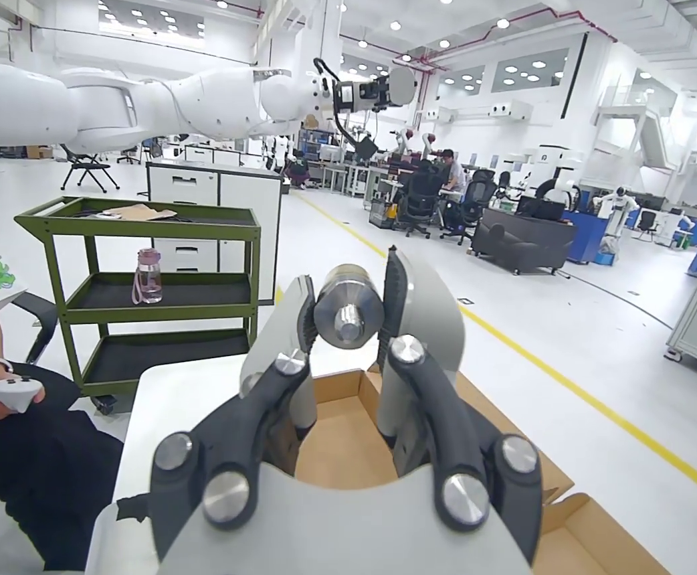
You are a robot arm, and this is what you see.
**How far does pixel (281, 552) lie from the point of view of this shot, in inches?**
Depth: 2.0 in.

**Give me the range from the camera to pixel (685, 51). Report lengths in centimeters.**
It's roughly 337.7 cm from the lens.

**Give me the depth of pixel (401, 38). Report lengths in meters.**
Around 5.932 m.

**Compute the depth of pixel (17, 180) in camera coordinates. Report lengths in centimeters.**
Pixel (17, 180) sits about 386.2 cm away.

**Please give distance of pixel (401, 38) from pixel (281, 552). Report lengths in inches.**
Just about 305.1 in.

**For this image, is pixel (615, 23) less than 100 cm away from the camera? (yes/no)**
no

